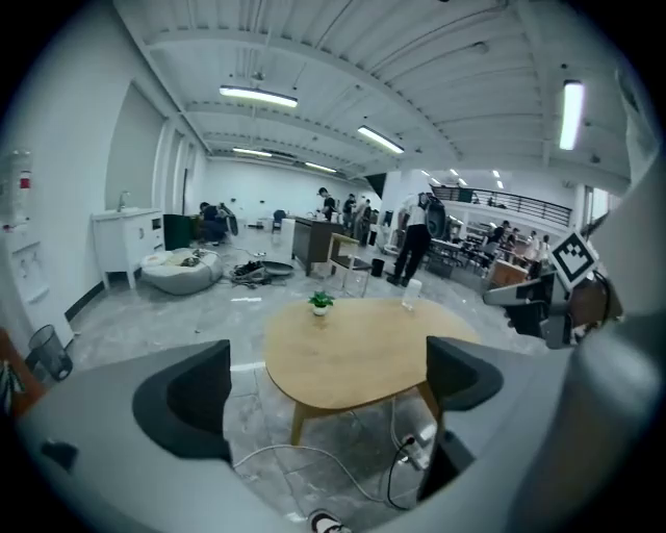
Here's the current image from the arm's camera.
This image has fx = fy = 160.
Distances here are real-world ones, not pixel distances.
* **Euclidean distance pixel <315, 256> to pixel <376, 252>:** 113 in.
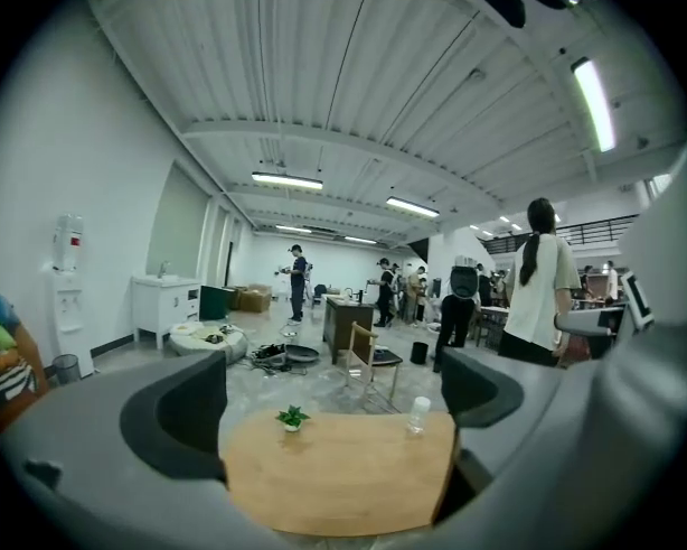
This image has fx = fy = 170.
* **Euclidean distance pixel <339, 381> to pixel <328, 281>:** 135 in.
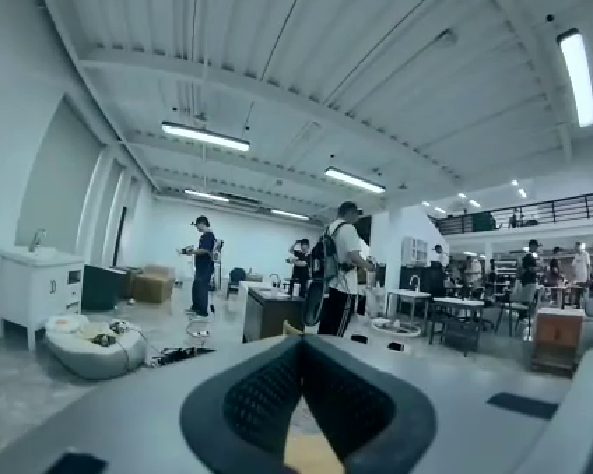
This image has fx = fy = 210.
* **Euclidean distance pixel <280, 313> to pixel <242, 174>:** 132 in.
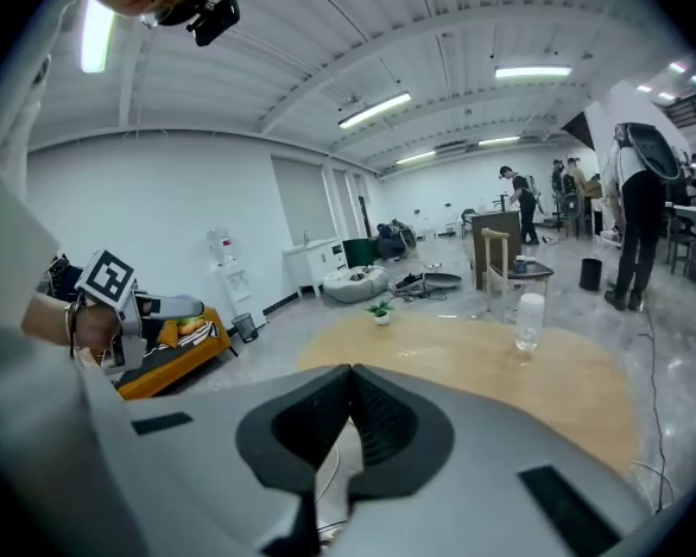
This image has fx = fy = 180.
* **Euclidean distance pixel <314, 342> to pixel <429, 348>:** 17 in.
